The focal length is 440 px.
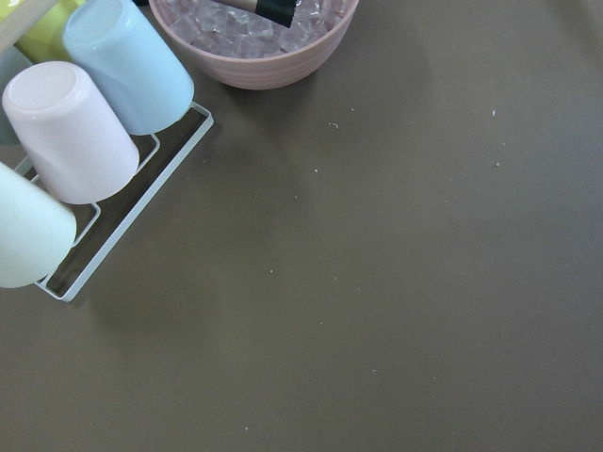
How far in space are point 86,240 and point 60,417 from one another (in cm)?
15.7

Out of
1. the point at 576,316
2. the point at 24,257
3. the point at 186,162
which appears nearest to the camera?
the point at 24,257

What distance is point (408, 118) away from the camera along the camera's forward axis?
45.9 centimetres

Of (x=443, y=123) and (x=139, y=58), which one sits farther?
(x=443, y=123)

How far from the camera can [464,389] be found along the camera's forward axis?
1.219 feet

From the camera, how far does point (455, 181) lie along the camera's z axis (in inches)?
17.09

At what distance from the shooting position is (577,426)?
0.360 meters

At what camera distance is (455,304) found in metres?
0.395

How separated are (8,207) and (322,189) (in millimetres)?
260

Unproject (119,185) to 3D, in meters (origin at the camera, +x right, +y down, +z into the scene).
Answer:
(-0.143, -0.034, 0.343)

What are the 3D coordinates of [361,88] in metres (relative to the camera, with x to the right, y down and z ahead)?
(0.064, -0.151, 0.472)

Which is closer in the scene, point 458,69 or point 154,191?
point 154,191

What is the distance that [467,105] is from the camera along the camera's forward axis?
0.462 meters

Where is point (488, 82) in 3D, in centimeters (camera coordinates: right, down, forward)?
(20.0, -15.7, 47.1)

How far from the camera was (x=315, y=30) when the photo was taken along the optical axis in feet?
1.460

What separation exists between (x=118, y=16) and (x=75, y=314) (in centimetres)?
25.7

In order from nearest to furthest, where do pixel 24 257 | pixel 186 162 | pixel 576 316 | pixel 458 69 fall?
pixel 24 257 < pixel 576 316 < pixel 186 162 < pixel 458 69

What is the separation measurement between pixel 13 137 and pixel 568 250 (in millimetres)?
496

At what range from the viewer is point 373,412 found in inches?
14.45

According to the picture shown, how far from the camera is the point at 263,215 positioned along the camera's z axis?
0.427 meters

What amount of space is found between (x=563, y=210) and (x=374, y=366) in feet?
0.781

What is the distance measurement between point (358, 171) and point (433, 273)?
12.3cm
